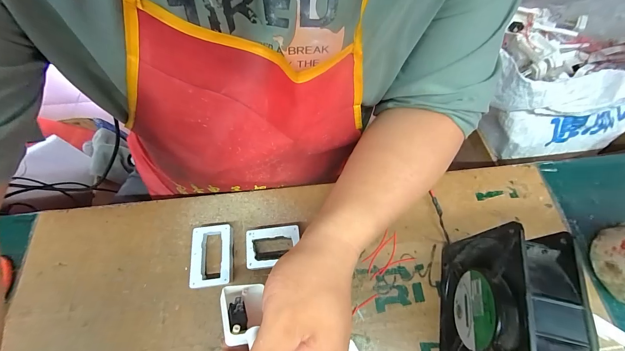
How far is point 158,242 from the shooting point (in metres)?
0.30

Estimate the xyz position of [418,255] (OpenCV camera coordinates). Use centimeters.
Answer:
(11.6, 8.9, 29.3)

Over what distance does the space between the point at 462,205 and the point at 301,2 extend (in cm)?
27.7

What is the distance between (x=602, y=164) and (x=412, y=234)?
27.0 cm

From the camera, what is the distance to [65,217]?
306mm

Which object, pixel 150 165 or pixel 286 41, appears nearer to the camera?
pixel 286 41

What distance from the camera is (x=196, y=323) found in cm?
26.5

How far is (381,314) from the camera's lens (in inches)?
10.61

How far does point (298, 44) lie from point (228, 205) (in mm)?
194

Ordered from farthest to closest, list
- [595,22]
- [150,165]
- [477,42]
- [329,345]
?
[595,22]
[150,165]
[477,42]
[329,345]

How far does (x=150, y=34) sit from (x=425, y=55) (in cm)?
23.3

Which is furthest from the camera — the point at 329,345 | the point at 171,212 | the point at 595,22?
the point at 595,22

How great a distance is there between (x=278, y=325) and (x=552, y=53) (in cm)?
57.7

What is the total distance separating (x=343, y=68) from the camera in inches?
8.63

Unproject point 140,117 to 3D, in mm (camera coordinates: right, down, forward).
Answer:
(-176, -59, 273)

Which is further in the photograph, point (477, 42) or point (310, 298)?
point (477, 42)

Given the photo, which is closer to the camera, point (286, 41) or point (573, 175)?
point (286, 41)

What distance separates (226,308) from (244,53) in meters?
0.20

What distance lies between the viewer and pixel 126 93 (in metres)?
0.24

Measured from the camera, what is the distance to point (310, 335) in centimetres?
16.1

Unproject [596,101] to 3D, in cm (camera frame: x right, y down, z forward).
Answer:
(40.1, -10.5, 37.6)

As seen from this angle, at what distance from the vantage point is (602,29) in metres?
0.53

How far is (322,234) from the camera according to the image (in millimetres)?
204
